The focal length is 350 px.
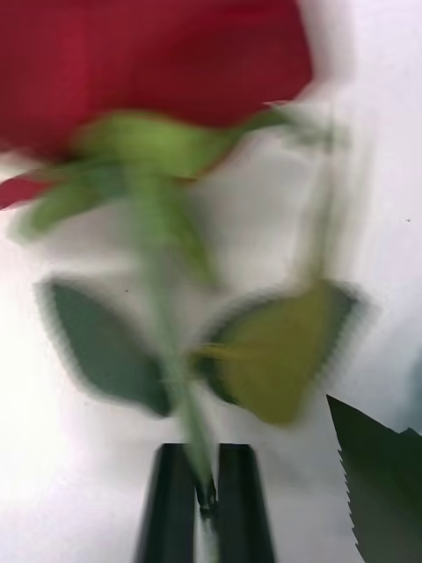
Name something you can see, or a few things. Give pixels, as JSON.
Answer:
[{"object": "rose", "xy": [149, 62]}]

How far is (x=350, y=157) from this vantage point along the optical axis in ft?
0.379

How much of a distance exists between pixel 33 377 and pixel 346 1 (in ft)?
0.538

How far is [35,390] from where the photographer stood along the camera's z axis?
0.380 ft

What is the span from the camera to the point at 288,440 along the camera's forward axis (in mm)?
116

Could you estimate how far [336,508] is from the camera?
0.117 metres

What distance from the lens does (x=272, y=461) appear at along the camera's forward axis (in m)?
0.117

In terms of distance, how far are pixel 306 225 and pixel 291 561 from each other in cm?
11.5

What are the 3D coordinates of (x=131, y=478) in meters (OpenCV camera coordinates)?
(-0.026, 0.067, 0.116)

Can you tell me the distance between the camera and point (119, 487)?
116 millimetres

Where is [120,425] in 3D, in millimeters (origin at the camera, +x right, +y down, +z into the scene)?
(-30, 49, 116)

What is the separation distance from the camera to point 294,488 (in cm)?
11.7

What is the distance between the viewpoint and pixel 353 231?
0.116 metres

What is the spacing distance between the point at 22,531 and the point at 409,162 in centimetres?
18.1
